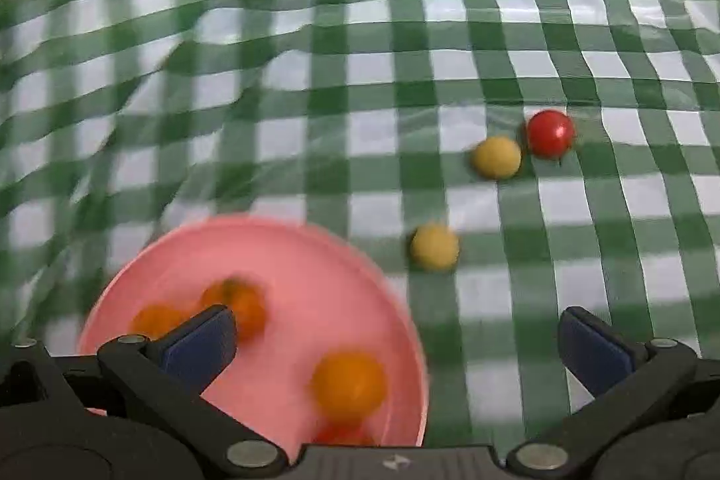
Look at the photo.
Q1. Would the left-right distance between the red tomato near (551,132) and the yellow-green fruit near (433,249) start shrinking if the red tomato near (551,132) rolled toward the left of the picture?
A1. yes

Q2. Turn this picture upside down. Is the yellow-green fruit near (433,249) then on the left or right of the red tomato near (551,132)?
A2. right

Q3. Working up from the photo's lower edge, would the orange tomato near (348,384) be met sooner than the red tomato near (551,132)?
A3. yes

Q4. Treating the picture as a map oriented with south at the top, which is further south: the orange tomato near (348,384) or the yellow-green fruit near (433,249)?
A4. the yellow-green fruit

